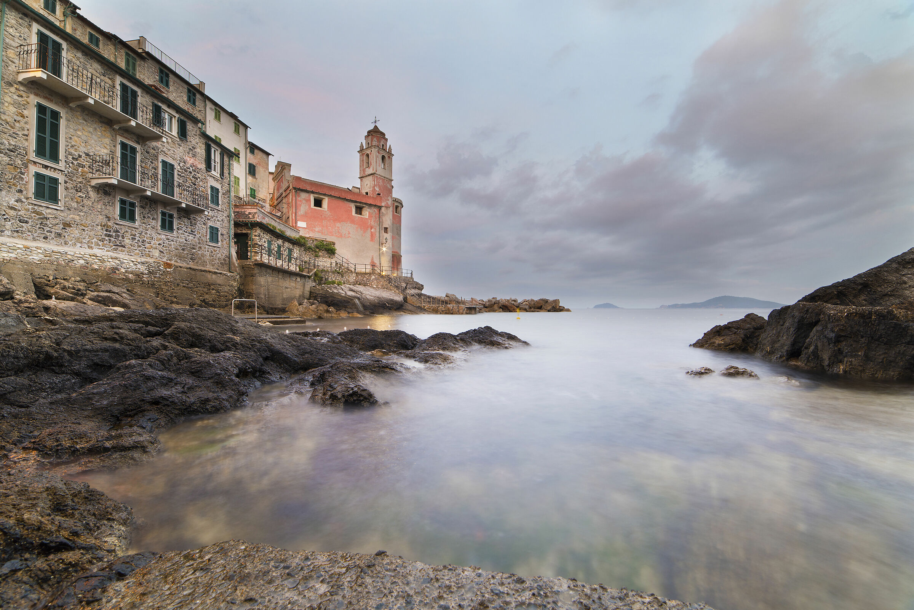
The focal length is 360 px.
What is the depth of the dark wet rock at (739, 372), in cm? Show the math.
Endpoints: (720, 373), (758, 375)
Actual size ≈ 48.9 cm
Size in the image = √((758 − 720)² + (375 − 373)²) = 38 px
Distance from the camera = focal length × actual size ÷ size in the image = 360 × 48.9 ÷ 38 = 463.3 cm
